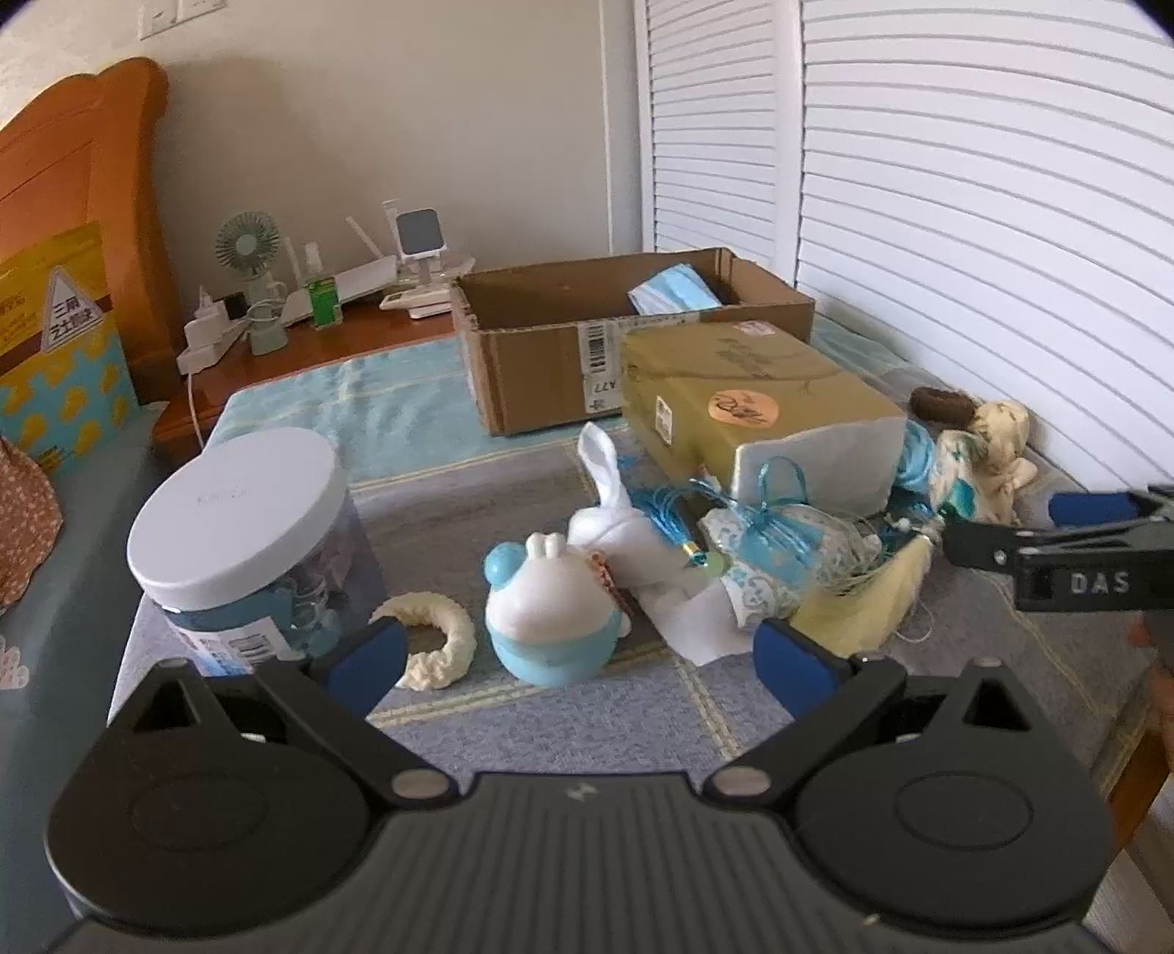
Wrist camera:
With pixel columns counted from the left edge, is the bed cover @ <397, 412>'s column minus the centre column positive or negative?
Negative

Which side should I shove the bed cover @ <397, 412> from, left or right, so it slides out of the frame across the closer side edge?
Right

